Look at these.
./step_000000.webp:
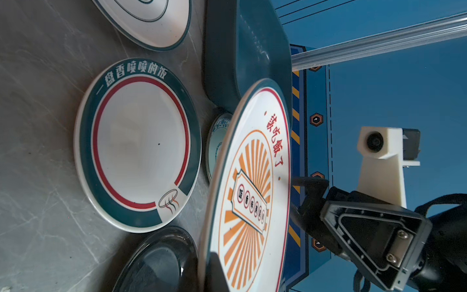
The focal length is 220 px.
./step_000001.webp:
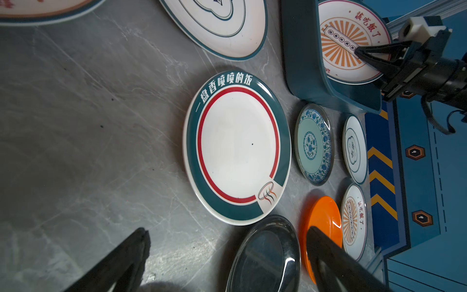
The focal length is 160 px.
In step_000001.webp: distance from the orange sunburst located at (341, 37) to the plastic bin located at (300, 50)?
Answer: 139 millimeters
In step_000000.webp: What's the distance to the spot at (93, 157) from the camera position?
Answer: 186 millimeters
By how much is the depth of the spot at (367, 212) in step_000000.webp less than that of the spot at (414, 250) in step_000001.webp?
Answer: 324 millimeters
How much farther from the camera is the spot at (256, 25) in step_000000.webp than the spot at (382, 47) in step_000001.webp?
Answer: 230 millimeters
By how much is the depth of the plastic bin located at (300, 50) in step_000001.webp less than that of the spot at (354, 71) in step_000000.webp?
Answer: 551 millimeters
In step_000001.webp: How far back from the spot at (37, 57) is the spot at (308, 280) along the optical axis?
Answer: 189 millimeters
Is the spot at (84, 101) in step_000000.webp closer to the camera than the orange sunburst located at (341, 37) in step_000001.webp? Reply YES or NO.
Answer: YES
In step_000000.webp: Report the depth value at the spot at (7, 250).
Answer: 137 millimeters
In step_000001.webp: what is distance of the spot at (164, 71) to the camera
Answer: 172 millimeters
